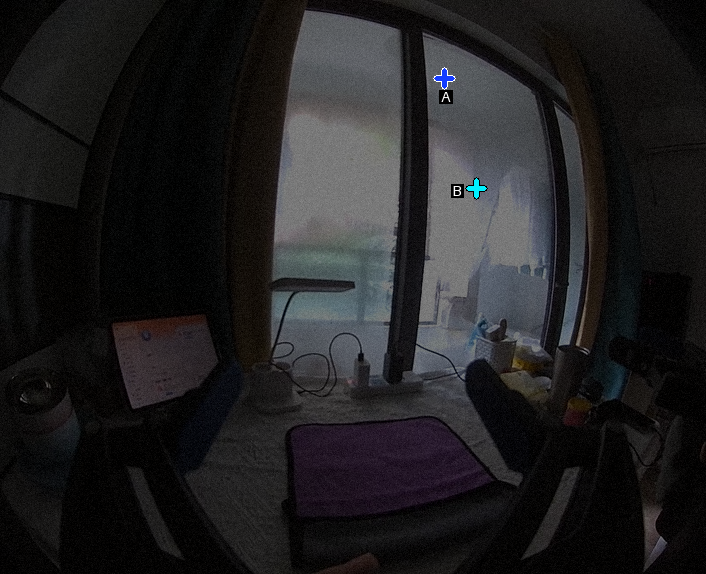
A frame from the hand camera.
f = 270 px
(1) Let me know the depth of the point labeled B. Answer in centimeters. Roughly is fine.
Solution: 86 cm.
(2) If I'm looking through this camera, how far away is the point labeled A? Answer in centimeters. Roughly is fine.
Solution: 77 cm.
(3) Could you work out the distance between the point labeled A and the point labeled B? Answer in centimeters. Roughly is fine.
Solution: 46 cm.
